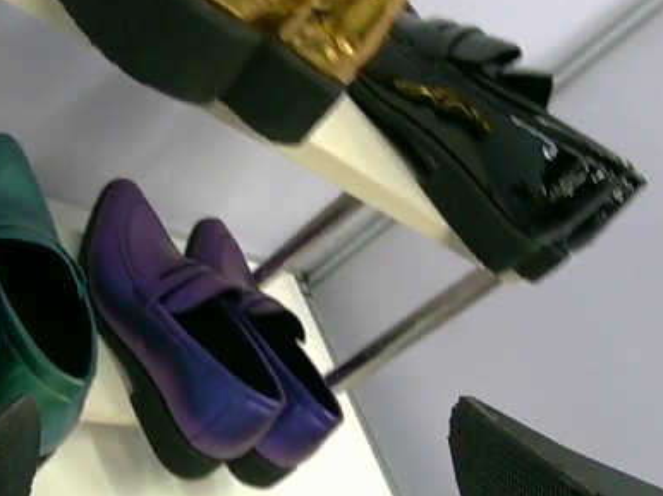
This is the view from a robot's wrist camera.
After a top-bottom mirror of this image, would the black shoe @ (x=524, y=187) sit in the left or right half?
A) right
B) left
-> A) right
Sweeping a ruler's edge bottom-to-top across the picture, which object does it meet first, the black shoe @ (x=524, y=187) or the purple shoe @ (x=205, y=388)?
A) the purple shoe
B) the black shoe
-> A) the purple shoe
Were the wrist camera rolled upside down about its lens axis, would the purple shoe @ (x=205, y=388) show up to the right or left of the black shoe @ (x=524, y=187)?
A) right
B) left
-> A) right
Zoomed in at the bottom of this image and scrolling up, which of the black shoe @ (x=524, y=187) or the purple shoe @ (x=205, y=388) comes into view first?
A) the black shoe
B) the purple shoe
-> B) the purple shoe
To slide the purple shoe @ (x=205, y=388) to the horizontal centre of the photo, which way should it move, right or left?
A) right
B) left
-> A) right
